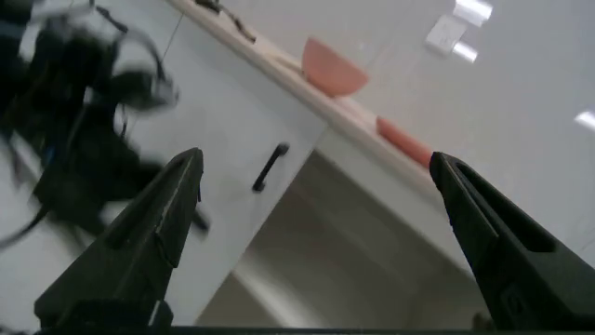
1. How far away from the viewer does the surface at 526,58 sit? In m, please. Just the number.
0.828
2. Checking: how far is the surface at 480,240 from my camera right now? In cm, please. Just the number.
9.0
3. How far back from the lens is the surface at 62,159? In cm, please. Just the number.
24.6
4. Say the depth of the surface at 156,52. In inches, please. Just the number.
25.6
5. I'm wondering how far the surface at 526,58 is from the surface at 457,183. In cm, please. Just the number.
97.5
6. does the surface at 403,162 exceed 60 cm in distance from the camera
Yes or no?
No.
